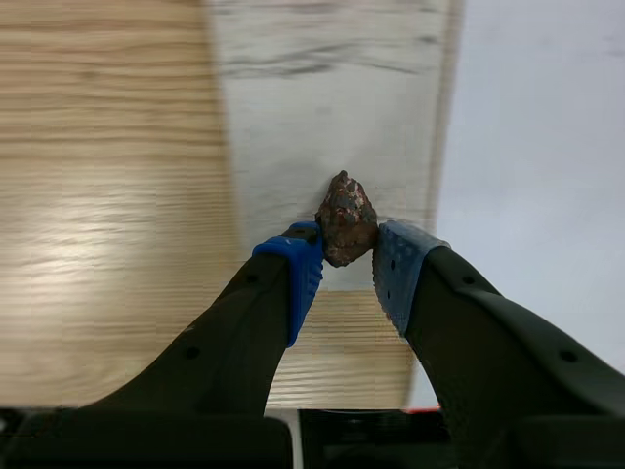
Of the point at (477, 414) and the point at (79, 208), the point at (79, 208) is lower.
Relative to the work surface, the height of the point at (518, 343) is 0.065 meters.
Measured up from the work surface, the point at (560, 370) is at 0.073 meters.
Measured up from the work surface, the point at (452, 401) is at 0.053 meters.
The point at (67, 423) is 0.087 meters above the work surface.
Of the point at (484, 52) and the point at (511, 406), the point at (484, 52) is lower.
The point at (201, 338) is 0.061 meters above the work surface.
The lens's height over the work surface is 0.121 meters.
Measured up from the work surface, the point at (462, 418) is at 0.058 meters.
